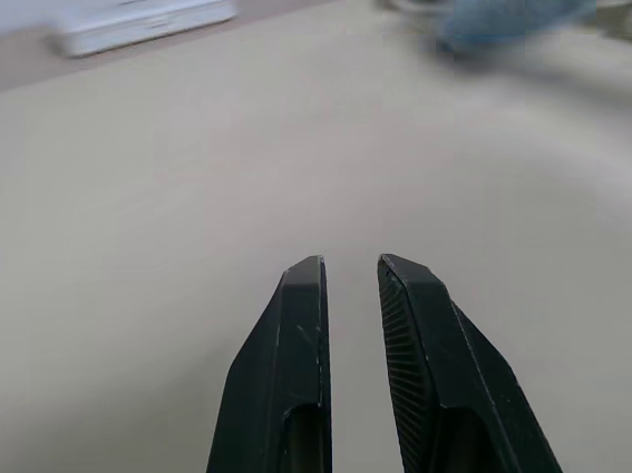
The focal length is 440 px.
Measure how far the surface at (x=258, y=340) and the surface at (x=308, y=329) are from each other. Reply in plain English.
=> The straight-line distance between the surface at (x=258, y=340) and the surface at (x=308, y=329) is 0.008 metres.
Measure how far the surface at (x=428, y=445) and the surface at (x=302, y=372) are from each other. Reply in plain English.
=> The straight-line distance between the surface at (x=428, y=445) and the surface at (x=302, y=372) is 0.021 metres.
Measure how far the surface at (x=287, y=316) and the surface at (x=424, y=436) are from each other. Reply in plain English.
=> The straight-line distance between the surface at (x=287, y=316) and the surface at (x=424, y=436) is 0.027 metres.
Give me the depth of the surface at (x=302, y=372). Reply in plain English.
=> The depth of the surface at (x=302, y=372) is 0.062 metres.
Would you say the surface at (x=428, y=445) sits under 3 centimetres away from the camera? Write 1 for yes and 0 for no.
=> 0
